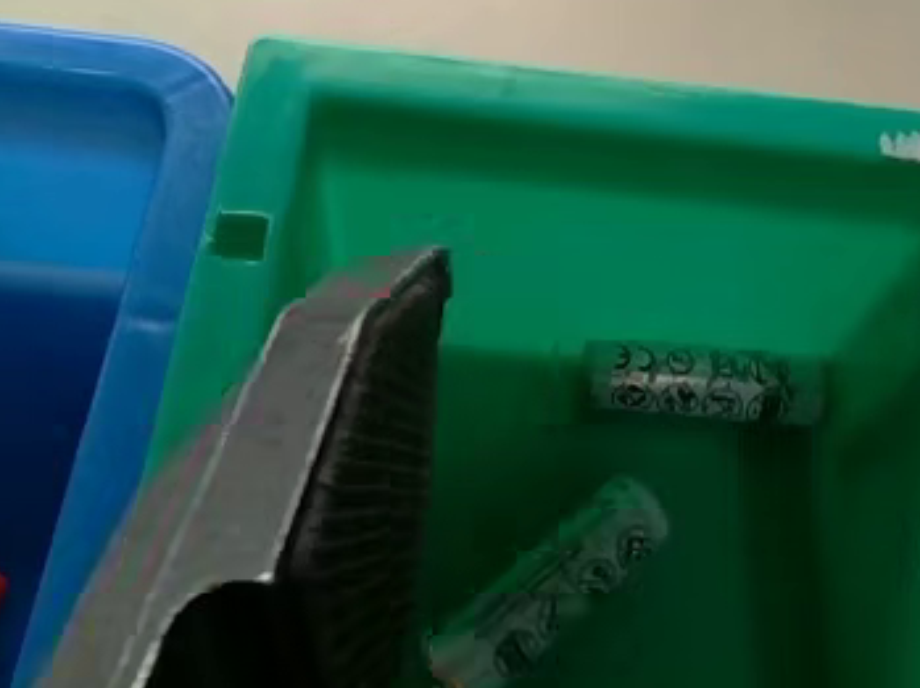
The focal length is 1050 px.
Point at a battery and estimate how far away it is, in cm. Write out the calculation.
Position in the image: (496, 641)
Endpoints: (441, 686), (657, 501)
Apparent size = sqrt((657 - 441)^2 + (686 - 501)^2) = 284 px
Physical size: about 5.3 cm
Distance from the camera = focal length * physical size / apparent size = 1050 * 5.3 / 284 = 19.6 cm
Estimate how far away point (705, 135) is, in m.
0.165
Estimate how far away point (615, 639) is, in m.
0.202
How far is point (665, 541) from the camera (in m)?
0.210
